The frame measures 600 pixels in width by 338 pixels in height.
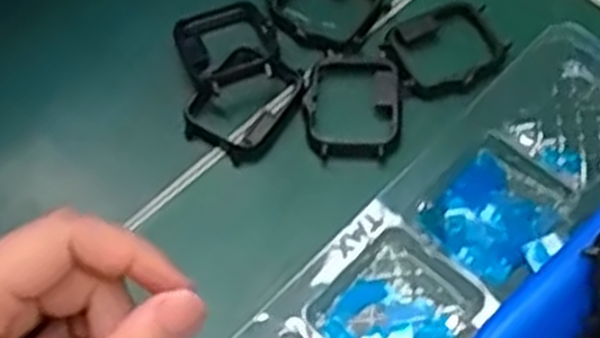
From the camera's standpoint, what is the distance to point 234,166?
34.5 cm

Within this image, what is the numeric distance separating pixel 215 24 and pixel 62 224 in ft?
0.477

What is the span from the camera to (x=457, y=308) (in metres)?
0.306

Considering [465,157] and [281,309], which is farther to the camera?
[465,157]

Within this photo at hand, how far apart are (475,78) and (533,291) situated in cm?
11.2

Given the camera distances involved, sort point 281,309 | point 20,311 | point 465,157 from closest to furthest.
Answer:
point 20,311 < point 281,309 < point 465,157

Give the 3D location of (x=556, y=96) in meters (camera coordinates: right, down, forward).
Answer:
(0.102, -0.029, 0.350)

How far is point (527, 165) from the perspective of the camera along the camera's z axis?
0.338 meters

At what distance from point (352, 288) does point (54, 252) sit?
108mm

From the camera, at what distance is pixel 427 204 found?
1.077 ft

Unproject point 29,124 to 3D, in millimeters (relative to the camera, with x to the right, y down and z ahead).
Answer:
(-162, -26, 552)

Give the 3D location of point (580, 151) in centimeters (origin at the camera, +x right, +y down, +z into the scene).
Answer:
(10.8, -0.7, 33.8)

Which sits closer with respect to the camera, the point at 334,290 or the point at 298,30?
the point at 334,290

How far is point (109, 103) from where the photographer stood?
1.922ft

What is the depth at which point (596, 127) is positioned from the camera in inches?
13.39

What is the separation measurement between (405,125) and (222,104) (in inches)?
2.90

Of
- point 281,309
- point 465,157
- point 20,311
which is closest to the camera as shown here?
point 20,311

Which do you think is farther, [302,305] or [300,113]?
[300,113]

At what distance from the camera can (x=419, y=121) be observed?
0.348 m

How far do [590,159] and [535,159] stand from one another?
21 millimetres

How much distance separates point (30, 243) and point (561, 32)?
221 mm

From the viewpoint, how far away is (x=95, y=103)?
0.578m

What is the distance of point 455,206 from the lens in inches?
12.91
